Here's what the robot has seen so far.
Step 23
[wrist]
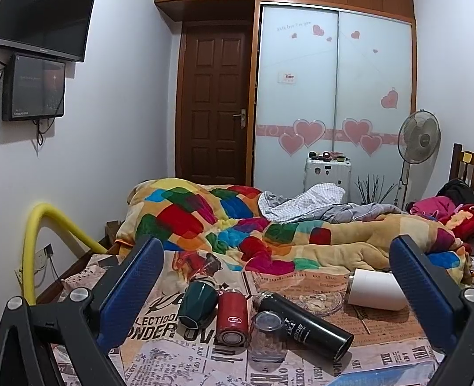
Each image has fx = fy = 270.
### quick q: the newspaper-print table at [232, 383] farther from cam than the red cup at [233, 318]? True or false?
False.

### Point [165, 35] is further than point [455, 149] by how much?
1.16 metres.

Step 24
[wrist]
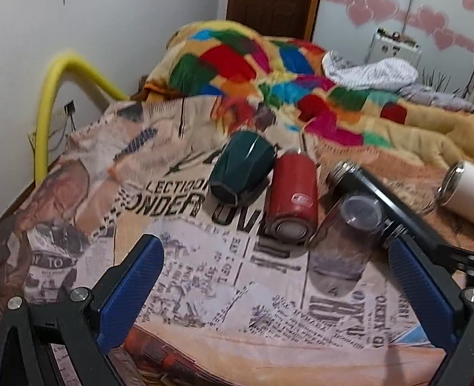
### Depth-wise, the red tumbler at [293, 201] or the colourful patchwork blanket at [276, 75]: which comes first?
The red tumbler.

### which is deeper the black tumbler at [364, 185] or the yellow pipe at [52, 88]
The yellow pipe.

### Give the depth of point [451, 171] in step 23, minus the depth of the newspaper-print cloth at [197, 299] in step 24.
1.17 metres.

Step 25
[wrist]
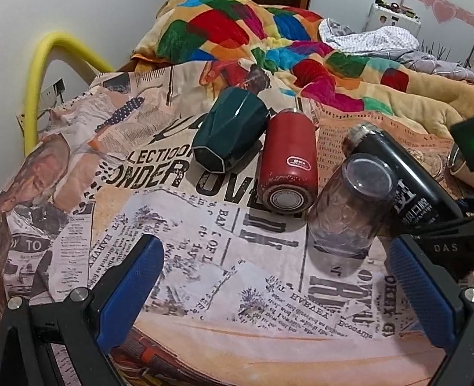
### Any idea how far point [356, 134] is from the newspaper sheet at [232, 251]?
0.18 metres.

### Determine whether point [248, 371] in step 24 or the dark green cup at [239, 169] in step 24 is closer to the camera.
Point [248, 371] in step 24.

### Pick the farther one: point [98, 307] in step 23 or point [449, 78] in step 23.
Point [449, 78] in step 23.

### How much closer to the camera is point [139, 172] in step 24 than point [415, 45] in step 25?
0.32 metres.

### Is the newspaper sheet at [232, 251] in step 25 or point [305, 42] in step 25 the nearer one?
The newspaper sheet at [232, 251] in step 25.

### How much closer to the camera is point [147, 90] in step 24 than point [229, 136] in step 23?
2.16 metres.

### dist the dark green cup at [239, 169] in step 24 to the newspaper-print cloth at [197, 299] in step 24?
0.16 metres.

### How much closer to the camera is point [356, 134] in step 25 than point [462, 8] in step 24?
0.89 metres.

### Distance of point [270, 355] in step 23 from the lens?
0.42 metres.

